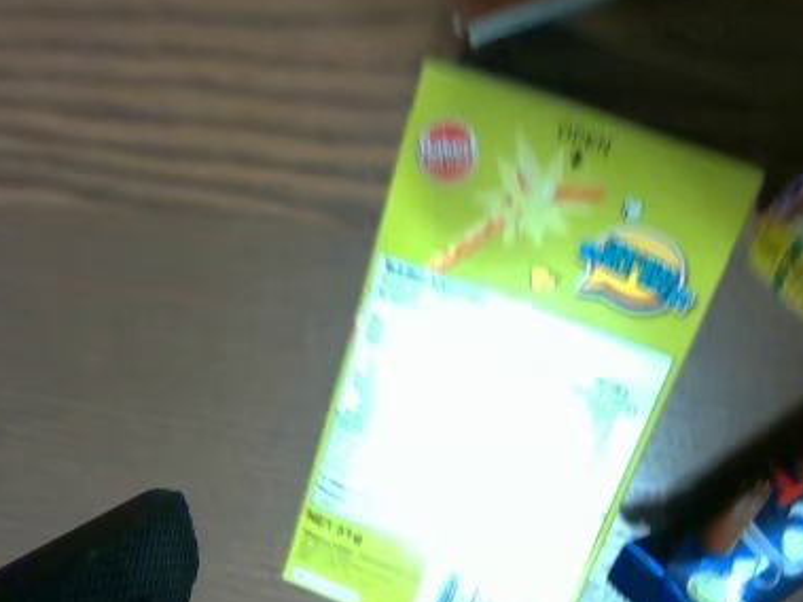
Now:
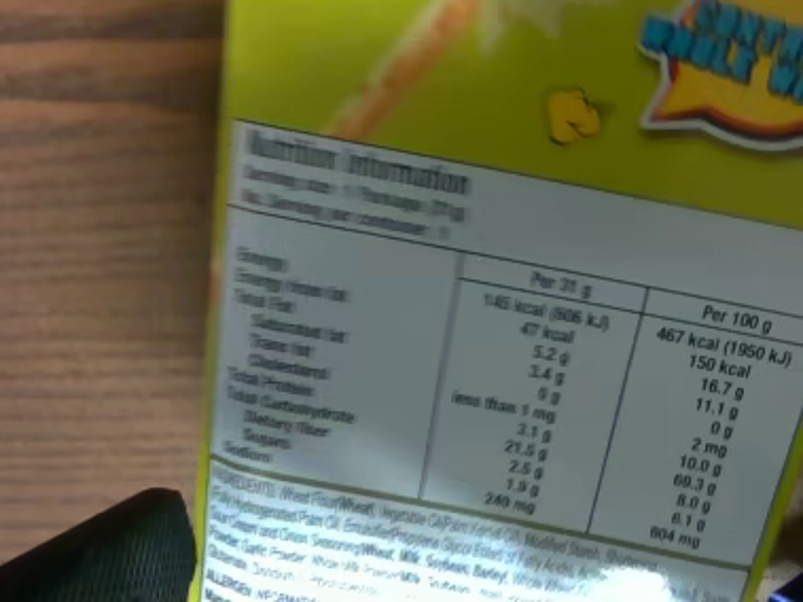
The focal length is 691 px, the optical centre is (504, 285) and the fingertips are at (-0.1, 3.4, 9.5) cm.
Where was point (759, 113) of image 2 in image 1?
[631, 296]
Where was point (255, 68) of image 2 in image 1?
[394, 232]
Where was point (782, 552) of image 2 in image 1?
[644, 521]
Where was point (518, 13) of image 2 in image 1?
[523, 230]
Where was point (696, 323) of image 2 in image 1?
[592, 386]
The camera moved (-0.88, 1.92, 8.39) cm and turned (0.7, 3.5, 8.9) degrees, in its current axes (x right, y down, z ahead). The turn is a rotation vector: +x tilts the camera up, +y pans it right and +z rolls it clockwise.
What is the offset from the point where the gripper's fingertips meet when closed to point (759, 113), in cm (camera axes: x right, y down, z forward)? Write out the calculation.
Same point in image 1: (631, 296)
Lens distortion: small
With the camera's turn undone = (631, 296) rotated by (-0.7, -3.5, -8.9) degrees = (589, 288)
Parallax in y = 288 - 113 = 175 px
Pixels from centre = 288 - 285 = 3 px
Depth = (focal length · move down - pixels from centre · move ahead) / parallax = (691 · 1.92 - 3 · 8.39) / 175 = (1326.72 - 25.17) / 175 = 1301.55 / 175 = 7.4 cm
Right of the camera = (x - centre x) · depth / focal length = (759 - 504) · 7.4 / 691 = 2.7 cm
Down from the camera = (y - centre y) · depth / focal length = (113 - 285) · 7.4 / 691 = -1.8 cm
Offset = (right, down, depth) - fingertips = (2.7, -1.8, 7.4) - (-0.1, 3.4, 9.5) = (2.8, -5.2, -2.1) cm
Between the fingers? no
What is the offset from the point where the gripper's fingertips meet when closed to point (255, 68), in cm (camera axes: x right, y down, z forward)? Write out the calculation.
Same point in image 1: (394, 232)
Lens distortion: small
With the camera's turn undone = (394, 232) rotated by (-0.7, -3.5, -8.9) degrees = (344, 261)
Parallax in y = 261 - 68 = 193 px
Pixels from centre = 261 - 285 = -24 px
Depth = (focal length · move down - pixels from centre · move ahead) / parallax = (691 · 1.92 - (-24) · 8.39) / 193 = (1326.72 - (-201.36)) / 193 = 1528.08 / 193 = 7.9 cm
Right of the camera = (x - centre x) · depth / focal length = (255 - 504) · 7.9 / 691 = -2.8 cm
Down from the camera = (y - centre y) · depth / focal length = (68 - 285) · 7.9 / 691 = -2.5 cm
Offset = (right, down, depth) - fingertips = (-2.8, -2.5, 7.9) - (-0.1, 3.4, 9.5) = (-2.7, -5.9, -1.6) cm
Between the fingers? no
